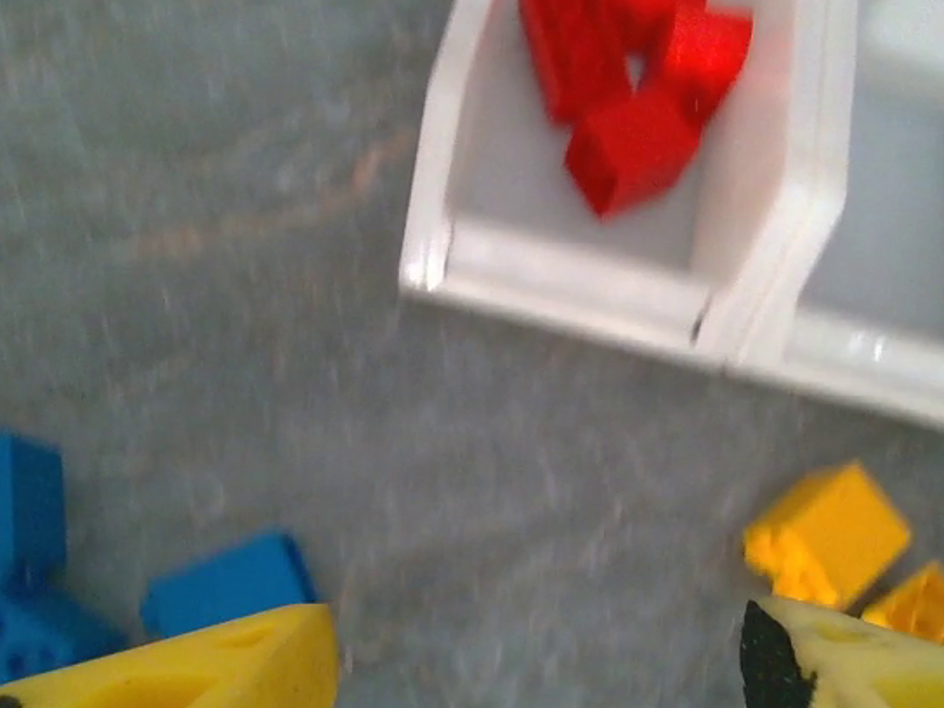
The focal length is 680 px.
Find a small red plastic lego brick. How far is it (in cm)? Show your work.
Pixel: (575, 44)
Opposite edges: (532, 52), (614, 30)
Apparent size = sqrt((614 - 532)**2 + (52 - 30)**2) = 85 px
Actual size ~ 3.4 cm
Distance = focal length * actual size / apparent size = 680 * 3.4 / 85 = 27.2 cm
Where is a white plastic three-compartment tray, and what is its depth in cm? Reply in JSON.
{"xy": [915, 94], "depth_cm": 32.3}
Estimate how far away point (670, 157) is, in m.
0.258
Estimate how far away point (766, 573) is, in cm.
25.3
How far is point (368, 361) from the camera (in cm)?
25.3
